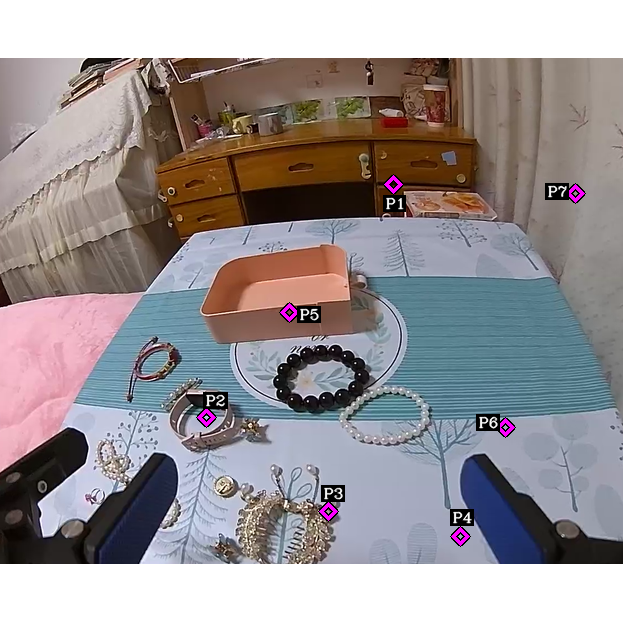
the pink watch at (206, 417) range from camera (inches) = 12.8
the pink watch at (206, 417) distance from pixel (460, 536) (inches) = 10.4
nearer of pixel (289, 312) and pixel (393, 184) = pixel (289, 312)
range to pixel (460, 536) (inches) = 7.7
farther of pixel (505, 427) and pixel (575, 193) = pixel (575, 193)
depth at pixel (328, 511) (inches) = 9.1
